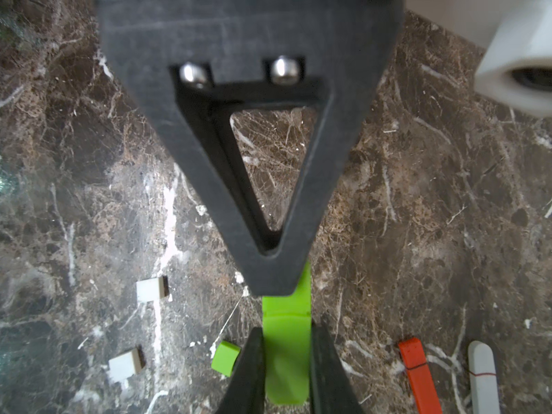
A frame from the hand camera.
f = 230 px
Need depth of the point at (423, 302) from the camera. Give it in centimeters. 19.3 centimeters.
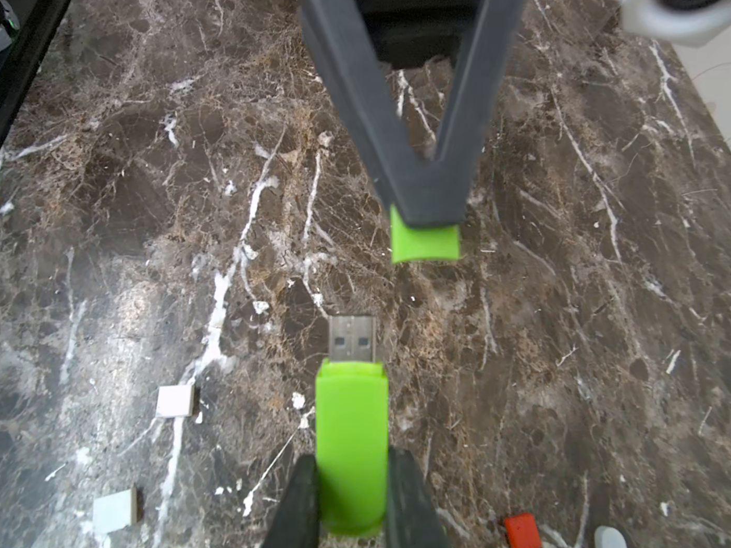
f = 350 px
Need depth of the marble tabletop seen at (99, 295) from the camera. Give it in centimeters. 21.9 centimeters.
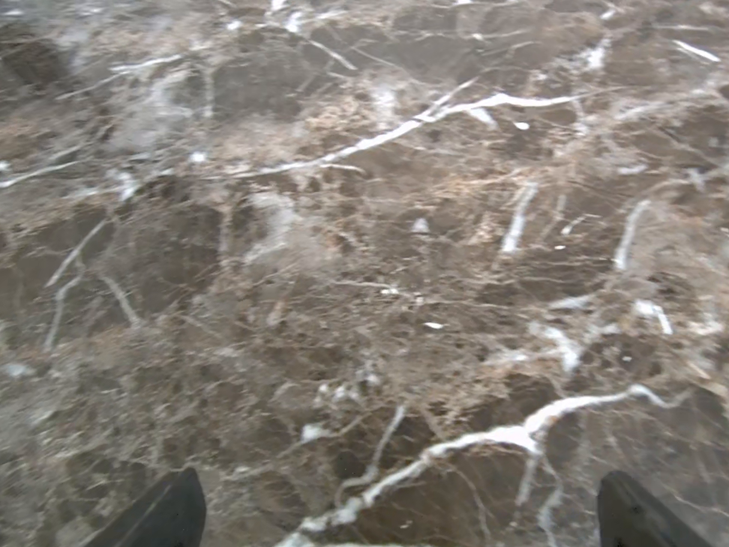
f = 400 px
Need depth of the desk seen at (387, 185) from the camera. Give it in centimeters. 22.0 centimeters.
